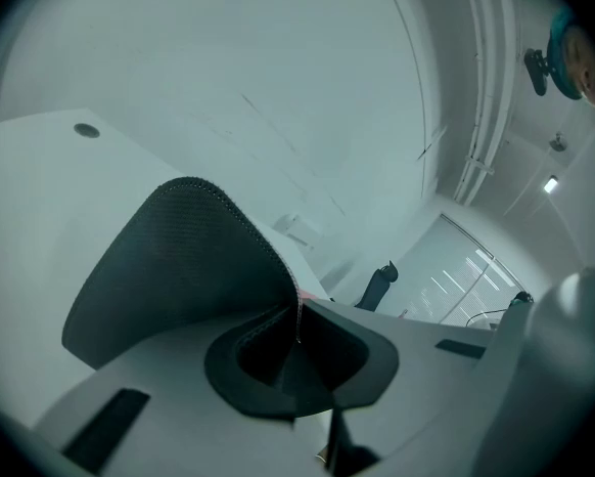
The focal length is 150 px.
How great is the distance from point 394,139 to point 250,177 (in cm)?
97.1

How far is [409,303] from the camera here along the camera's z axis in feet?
6.041

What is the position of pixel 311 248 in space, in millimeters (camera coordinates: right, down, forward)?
(97, 69, 1076)

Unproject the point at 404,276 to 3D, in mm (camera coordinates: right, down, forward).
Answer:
(1551, 579, 1990)

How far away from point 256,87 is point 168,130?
327 mm

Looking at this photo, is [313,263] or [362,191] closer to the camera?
[362,191]

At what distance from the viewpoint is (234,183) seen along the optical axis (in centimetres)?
57.8

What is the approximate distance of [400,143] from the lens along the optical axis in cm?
87.9

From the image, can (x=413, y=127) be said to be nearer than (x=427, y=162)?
Yes

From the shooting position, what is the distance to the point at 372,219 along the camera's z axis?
1.371 metres

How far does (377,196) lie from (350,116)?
0.730 metres

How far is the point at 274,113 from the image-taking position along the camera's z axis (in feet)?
1.513

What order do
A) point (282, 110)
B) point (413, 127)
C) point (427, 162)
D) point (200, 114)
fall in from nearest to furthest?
point (200, 114)
point (282, 110)
point (413, 127)
point (427, 162)

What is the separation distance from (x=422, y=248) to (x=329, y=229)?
71.18 inches

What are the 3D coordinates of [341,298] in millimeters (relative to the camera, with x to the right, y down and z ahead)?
(716, 971, 2386)

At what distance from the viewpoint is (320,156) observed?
0.681 metres

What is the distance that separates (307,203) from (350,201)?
36.5 centimetres

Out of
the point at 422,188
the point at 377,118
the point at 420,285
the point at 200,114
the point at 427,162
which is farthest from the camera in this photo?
the point at 420,285

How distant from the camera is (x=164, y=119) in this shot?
0.994ft

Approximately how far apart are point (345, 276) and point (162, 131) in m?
2.241

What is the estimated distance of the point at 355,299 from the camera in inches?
89.91

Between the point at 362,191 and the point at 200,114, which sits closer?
the point at 200,114

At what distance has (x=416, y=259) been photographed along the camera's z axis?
1948 mm
